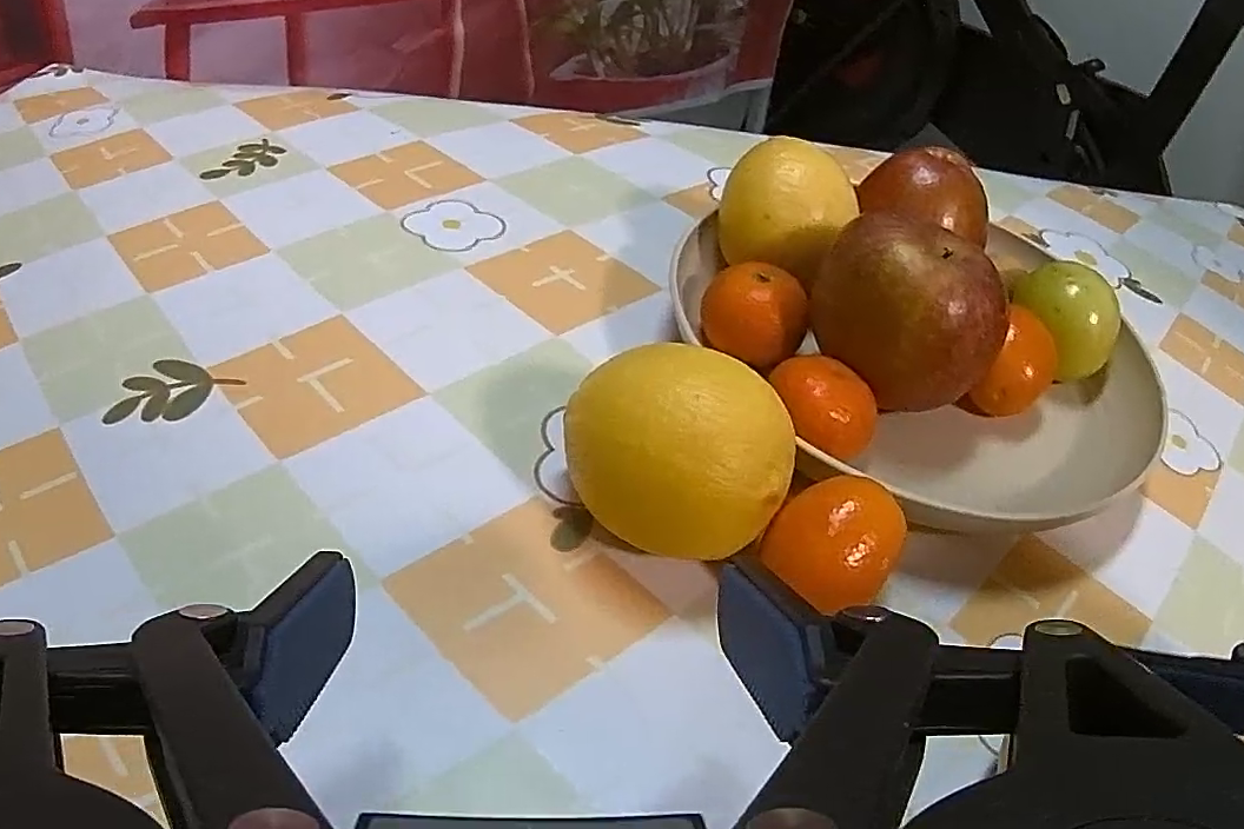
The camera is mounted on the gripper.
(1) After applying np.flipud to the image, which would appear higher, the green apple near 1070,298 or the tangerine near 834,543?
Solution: The tangerine.
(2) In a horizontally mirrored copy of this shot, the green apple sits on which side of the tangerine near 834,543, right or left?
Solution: Left.
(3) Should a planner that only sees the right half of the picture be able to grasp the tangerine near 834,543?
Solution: Yes.
